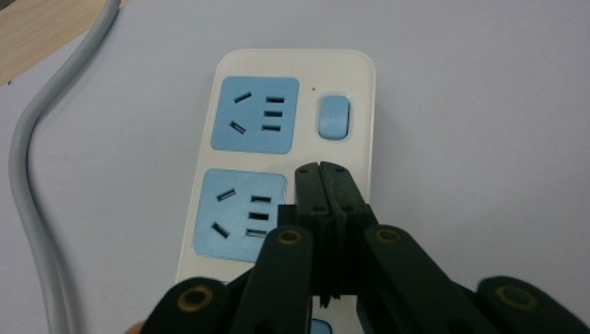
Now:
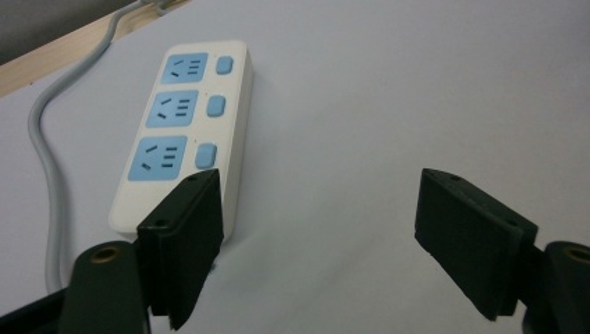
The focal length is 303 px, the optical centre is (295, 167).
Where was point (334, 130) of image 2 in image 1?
[528, 253]
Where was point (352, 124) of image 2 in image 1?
[565, 246]
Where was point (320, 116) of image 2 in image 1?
[499, 217]
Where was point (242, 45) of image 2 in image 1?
[367, 65]
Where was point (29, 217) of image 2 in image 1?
out of view
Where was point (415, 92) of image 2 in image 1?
out of view
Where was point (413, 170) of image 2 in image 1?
out of view
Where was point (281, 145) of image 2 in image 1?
hidden
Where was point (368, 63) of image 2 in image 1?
out of view
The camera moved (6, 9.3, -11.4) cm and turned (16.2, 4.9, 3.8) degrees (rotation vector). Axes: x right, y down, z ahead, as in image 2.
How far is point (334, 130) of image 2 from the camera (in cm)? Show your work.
Match in image 1: (528, 253)
Lens distortion: small
Corrected for the turn = (528, 253) rotated by (-16.2, -4.9, -3.8) degrees = (522, 330)
Shift in y = 330 - 130 = 200 px
Pixels from centre = 330 - 167 = 163 px
Depth = (focal length * move down - pixels from centre * move ahead) / shift = (303 * 9.3 - 163 * (-11.4)) / 200 = (2817.9 - (-1858.2)) / 200 = 4676.1 / 200 = 23.4 cm
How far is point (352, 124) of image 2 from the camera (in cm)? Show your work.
Match in image 1: (565, 246)
Lens distortion: small
Corrected for the turn = (565, 246) rotated by (-16.2, -4.9, -3.8) degrees = (555, 318)
Shift in x = 555 - 352 = 203 px
Pixels from centre = 555 - 295 = 260 px
Depth = (focal length * move right - pixels from centre * move ahead) / shift = (303 * 6 - 260 * (-11.4)) / 203 = (1818 - (-2964)) / 203 = 4782 / 203 = 23.6 cm
